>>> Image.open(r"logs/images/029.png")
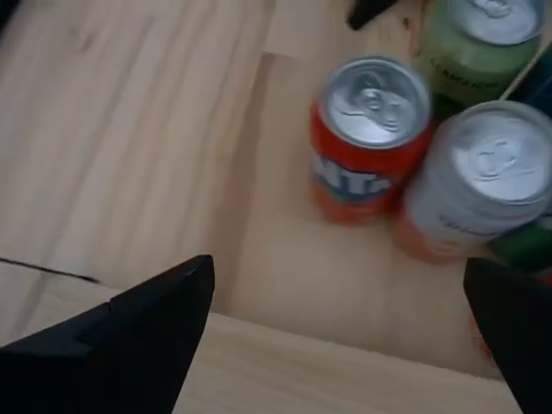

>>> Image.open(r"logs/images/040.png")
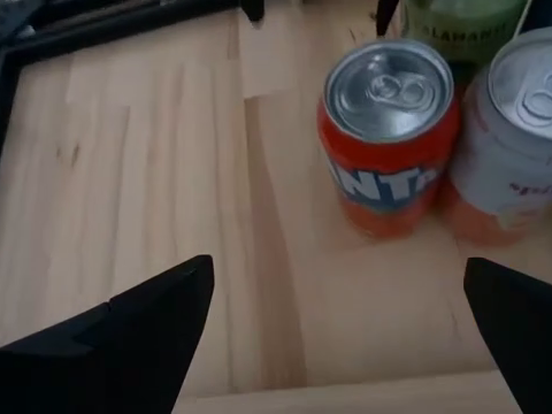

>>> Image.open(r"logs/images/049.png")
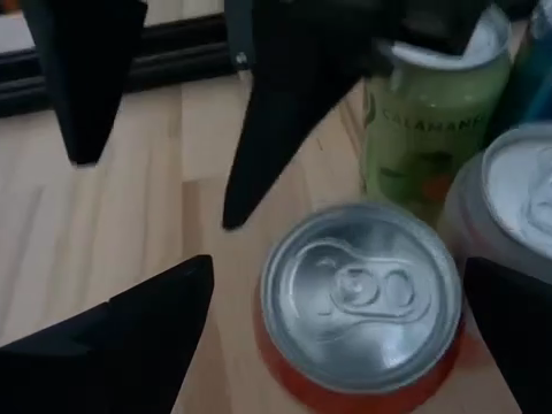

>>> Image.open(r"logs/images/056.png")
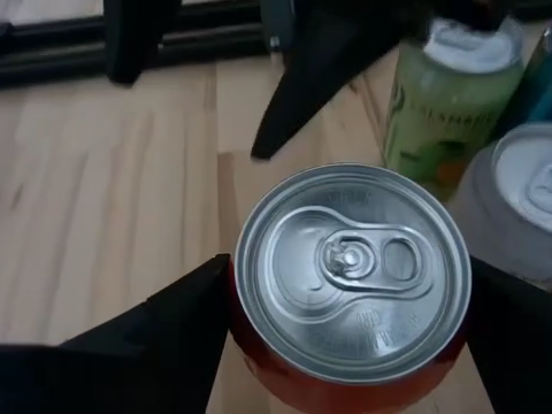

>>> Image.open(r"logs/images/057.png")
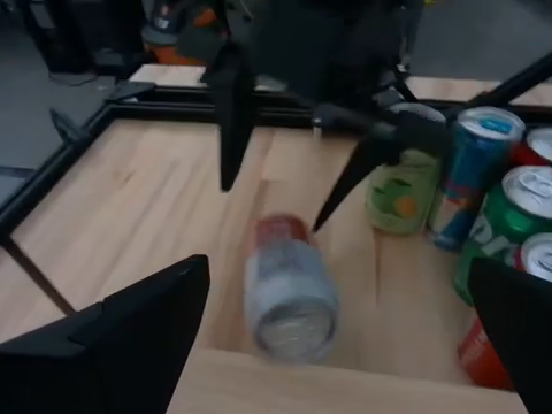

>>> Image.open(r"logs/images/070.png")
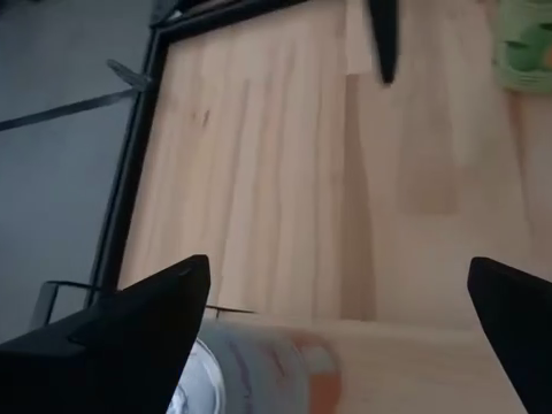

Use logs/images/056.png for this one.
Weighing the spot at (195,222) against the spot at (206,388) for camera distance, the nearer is the spot at (206,388).
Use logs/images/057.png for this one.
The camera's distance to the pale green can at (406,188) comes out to 0.331 metres.
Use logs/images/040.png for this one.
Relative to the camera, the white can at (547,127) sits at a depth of 0.133 metres.
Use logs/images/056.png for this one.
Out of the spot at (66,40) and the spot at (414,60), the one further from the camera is the spot at (66,40).
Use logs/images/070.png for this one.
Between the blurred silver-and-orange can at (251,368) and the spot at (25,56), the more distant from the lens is the spot at (25,56).
